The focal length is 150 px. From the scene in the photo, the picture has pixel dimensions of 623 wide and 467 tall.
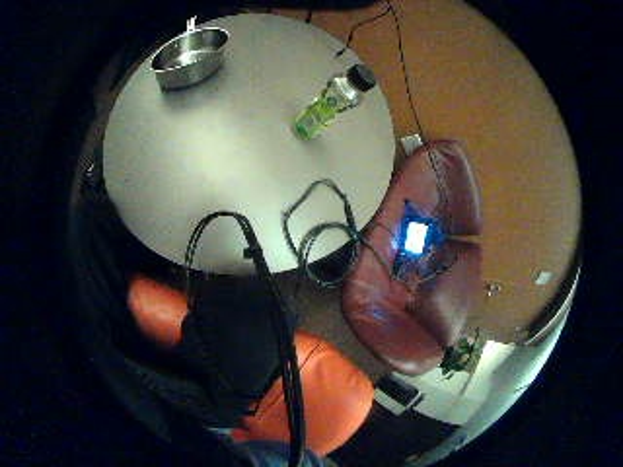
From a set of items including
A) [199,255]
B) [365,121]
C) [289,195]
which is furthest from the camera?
[365,121]

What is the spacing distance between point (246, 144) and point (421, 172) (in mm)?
679

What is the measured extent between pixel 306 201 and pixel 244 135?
19.1 centimetres

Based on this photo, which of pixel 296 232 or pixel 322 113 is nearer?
pixel 322 113

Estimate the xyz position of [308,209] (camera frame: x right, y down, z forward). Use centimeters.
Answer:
(-1.7, -3.5, 32.2)

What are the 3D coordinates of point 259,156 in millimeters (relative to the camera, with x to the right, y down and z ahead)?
(-111, -135, 262)

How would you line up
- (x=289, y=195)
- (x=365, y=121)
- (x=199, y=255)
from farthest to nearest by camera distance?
1. (x=365, y=121)
2. (x=289, y=195)
3. (x=199, y=255)

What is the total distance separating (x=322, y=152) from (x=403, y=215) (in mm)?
377

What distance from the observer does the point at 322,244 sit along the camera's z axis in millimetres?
349

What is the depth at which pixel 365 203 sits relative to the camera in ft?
1.35

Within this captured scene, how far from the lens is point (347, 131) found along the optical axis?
37.1cm

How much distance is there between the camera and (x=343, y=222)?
1.231ft

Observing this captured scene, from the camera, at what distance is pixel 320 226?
332mm

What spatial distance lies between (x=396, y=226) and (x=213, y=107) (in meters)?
0.62

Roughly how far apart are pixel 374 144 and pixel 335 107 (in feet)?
0.99

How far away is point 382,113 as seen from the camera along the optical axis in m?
0.46

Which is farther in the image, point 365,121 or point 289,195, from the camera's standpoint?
point 365,121

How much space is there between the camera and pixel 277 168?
278 millimetres

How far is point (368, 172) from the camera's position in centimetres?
41.5

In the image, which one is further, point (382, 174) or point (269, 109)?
point (382, 174)

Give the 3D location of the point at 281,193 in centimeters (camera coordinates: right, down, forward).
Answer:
(-7.0, -6.3, 28.6)

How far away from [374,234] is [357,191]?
0.474ft

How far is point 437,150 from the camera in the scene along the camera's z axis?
532 millimetres
